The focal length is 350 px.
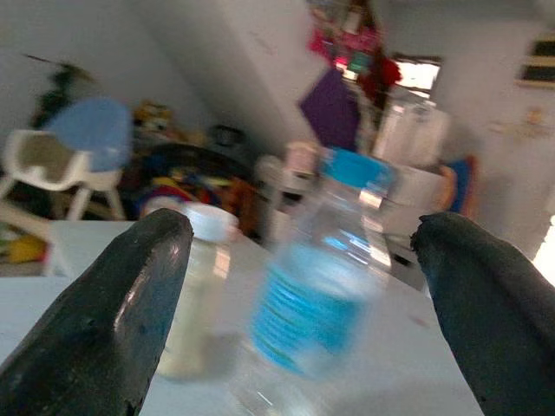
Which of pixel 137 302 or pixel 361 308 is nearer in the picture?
pixel 137 302

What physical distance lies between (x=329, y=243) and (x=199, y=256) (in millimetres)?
118

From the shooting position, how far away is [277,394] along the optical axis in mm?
199

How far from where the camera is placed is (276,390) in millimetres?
199

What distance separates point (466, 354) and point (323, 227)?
0.421ft

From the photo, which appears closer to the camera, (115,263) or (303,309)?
(115,263)

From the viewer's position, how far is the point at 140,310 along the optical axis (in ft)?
0.202

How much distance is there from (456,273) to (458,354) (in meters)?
0.018

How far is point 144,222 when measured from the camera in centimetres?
8.0

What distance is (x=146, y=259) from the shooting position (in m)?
0.066

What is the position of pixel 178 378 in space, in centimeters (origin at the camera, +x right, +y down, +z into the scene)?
(-8.0, 14.0, 28.2)

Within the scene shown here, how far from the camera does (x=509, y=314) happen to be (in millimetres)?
62

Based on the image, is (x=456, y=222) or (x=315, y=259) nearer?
(x=456, y=222)

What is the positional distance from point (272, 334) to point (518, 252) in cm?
14.9

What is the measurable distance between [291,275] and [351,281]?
32mm

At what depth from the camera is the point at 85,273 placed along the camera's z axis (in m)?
0.064

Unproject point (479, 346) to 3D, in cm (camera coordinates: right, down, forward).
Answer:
(4.0, 2.8, 6.9)

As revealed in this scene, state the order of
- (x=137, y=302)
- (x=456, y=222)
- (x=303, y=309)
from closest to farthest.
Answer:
(x=137, y=302) < (x=456, y=222) < (x=303, y=309)

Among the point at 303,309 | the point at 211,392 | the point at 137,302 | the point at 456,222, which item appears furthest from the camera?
the point at 211,392

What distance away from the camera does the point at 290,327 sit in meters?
0.189

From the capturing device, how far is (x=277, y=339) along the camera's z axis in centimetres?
19.3

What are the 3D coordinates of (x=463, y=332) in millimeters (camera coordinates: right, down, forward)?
(39, 27, 74)
